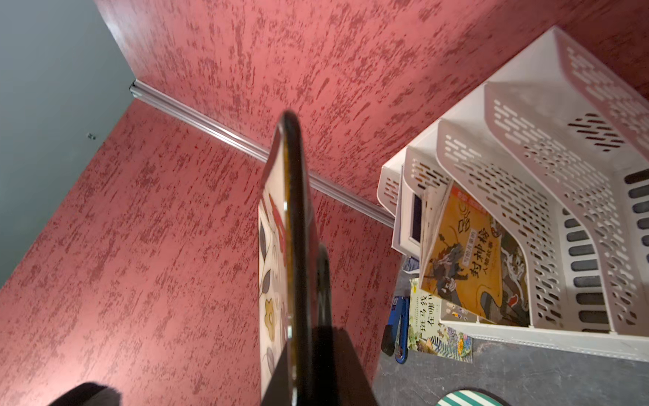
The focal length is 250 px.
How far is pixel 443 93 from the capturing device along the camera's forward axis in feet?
1.324

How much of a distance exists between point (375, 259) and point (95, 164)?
87.6 cm

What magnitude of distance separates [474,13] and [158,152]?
0.781 meters

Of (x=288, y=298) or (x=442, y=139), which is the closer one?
(x=288, y=298)

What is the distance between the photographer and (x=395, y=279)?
2.898ft

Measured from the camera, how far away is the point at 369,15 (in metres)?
0.333

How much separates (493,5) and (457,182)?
204mm

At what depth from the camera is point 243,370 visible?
667 mm

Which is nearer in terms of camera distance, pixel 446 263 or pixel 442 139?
pixel 446 263

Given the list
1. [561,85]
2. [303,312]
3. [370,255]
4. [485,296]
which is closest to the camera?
[303,312]

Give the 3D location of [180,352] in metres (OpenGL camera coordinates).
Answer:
(-0.375, -0.362, -0.625)

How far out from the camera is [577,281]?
1.318 feet

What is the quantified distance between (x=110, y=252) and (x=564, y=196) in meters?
0.919

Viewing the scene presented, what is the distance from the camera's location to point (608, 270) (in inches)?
12.44

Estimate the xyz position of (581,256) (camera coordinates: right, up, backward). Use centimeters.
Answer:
(40.3, -7.9, -40.5)

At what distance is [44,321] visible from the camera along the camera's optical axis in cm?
54.7

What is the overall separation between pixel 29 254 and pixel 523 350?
3.459ft

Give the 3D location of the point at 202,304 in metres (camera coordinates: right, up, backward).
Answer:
(-0.336, -0.260, -0.664)

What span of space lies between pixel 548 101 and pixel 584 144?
10.6 cm

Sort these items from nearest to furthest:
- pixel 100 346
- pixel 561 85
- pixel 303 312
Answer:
pixel 303 312
pixel 561 85
pixel 100 346

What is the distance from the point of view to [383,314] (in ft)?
2.755

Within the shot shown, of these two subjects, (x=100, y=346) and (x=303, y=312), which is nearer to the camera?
(x=303, y=312)

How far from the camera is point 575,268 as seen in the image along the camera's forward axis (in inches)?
16.10
